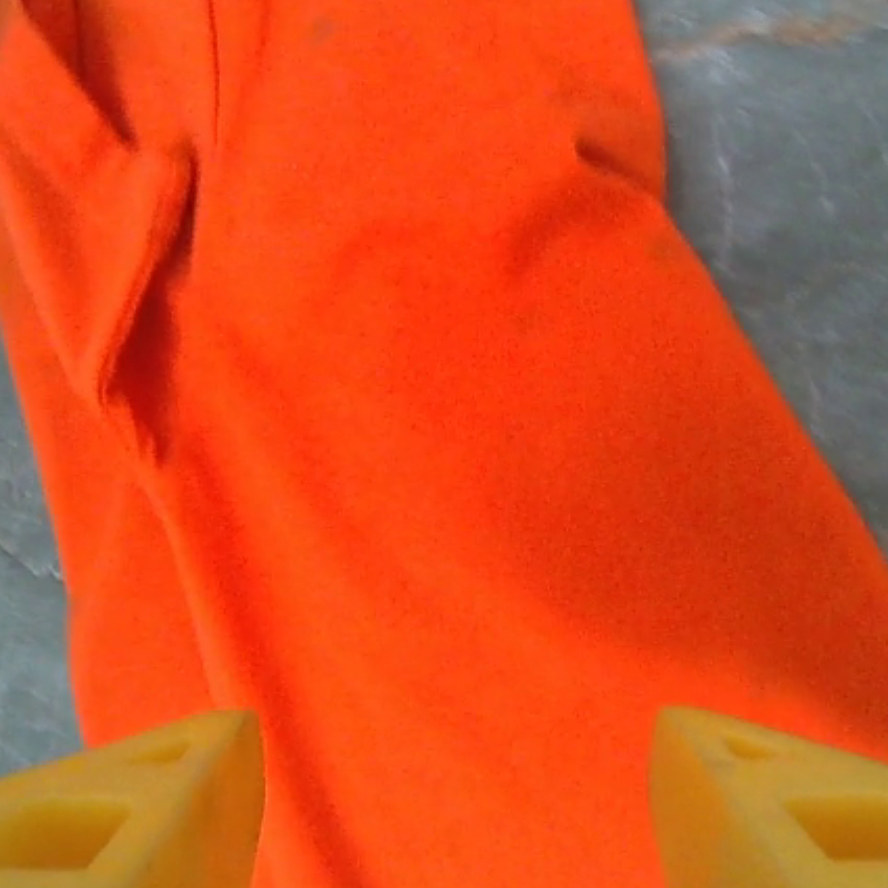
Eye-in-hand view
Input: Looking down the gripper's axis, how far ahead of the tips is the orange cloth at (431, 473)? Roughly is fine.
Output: Approx. 0.08 m.
